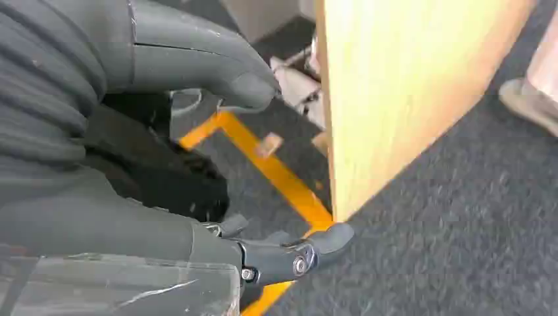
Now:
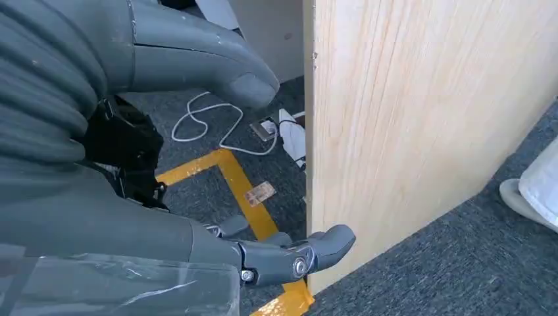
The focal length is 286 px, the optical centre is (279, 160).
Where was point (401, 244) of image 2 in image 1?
[412, 163]
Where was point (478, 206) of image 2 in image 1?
[480, 113]
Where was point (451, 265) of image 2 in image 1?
[463, 172]
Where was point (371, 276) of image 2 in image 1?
[390, 197]
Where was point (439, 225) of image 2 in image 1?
[446, 138]
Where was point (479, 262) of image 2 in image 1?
[488, 164]
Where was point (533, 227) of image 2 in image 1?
[534, 123]
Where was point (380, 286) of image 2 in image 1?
[399, 205]
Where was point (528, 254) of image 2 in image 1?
[532, 148]
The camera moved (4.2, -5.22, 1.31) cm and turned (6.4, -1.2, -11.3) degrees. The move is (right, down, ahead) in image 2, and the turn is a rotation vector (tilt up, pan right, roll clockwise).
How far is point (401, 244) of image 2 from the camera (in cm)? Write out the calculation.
Match in image 1: (412, 163)
Lens distortion: small
Without the rotation = (412, 163) rotated by (-6.4, 1.2, 11.3) degrees = (415, 222)
Shift in y = 222 - 244 = -22 px
Pixels from centre = 222 - 160 = 62 px
Depth = (focal length × move down - pixels from centre × move ahead) / shift = (286 × (-5.22) - 62 × 1.31) / (-22) = (-1492.92 - 81.22) / (-22) = -1574.14 / (-22) = 71.6 cm
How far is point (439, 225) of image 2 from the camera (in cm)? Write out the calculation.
Match in image 1: (446, 138)
Lens distortion: small
Without the rotation = (446, 138) rotated by (-6.4, 1.2, 11.3) degrees = (453, 204)
Shift in y = 204 - 225 = -21 px
Pixels from centre = 204 - 160 = 44 px
Depth = (focal length × move down - pixels from centre × move ahead) / shift = (286 × (-5.22) - 44 × 1.31) / (-21) = (-1492.92 - 57.64) / (-21) = -1550.56 / (-21) = 73.8 cm
